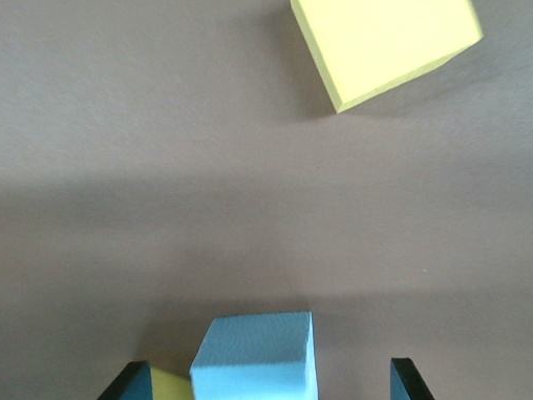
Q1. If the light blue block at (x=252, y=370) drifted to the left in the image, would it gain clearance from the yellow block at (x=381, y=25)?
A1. yes

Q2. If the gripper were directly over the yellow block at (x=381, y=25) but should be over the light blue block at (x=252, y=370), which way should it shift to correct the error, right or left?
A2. left

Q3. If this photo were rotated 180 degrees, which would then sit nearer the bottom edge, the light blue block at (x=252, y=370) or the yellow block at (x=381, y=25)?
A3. the yellow block

